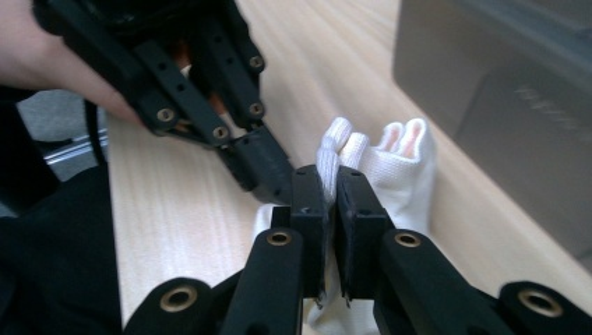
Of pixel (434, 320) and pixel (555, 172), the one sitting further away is pixel (555, 172).
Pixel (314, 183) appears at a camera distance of 8.8 centimeters.
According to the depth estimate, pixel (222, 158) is 13.6 centimeters from the camera.
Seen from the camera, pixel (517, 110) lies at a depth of 12.3 centimeters.
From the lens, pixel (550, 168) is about 12.1 centimeters away.
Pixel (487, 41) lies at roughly 12.1 centimeters from the camera.
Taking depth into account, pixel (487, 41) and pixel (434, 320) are 11.9 centimeters apart.
